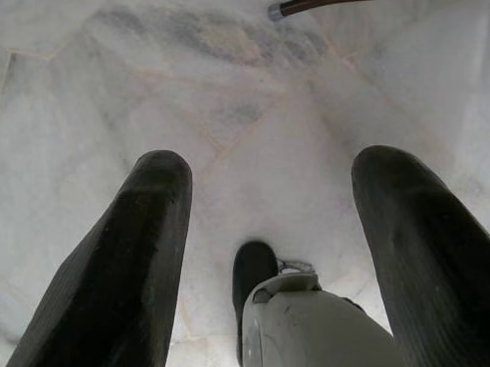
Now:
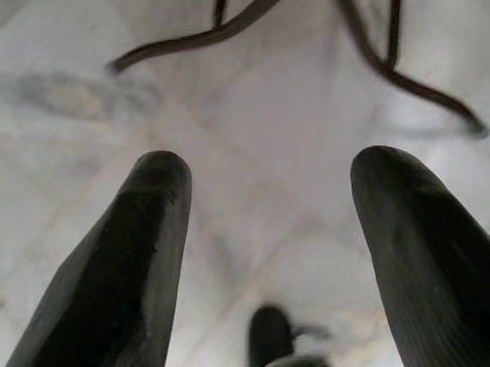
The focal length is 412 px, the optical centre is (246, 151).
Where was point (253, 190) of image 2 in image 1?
[414, 149]
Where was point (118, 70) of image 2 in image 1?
[278, 14]
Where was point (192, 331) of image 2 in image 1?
[350, 283]
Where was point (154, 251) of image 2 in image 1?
on the gripper
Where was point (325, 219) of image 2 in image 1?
[484, 182]
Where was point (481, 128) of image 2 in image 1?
out of view
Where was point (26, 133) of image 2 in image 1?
[181, 74]
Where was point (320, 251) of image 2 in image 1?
[477, 213]
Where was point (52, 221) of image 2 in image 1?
[210, 166]
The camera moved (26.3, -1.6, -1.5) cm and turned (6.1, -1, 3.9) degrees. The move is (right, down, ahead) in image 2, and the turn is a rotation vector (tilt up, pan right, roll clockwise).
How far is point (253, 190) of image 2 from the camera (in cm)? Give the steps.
In image 1: (414, 149)
Lens distortion: small
Corrected for the turn = (414, 149) rotated by (-6.1, 1, -3.9) degrees = (424, 181)
Shift in x = 424 - 253 = 171 px
Pixels from centre = 424 - 246 = 178 px
Depth = (focal length × move right - pixels from centre × move ahead) / shift = (412 × 26.3 - 178 × (-1.5)) / 171 = (10835.6 - (-267)) / 171 = 11102.6 / 171 = 64.9 cm
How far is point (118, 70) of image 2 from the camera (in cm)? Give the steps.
In image 1: (278, 14)
Lens distortion: small
Corrected for the turn = (278, 14) rotated by (-6.1, 1, -3.9) degrees = (277, 59)
Shift in x = 277 - 118 = 159 px
Pixels from centre = 277 - 246 = 31 px
Depth = (focal length × move right - pixels from centre × move ahead) / shift = (412 × 26.3 - 31 × (-1.5)) / 159 = (10835.6 - (-46.5)) / 159 = 10882.1 / 159 = 68.4 cm
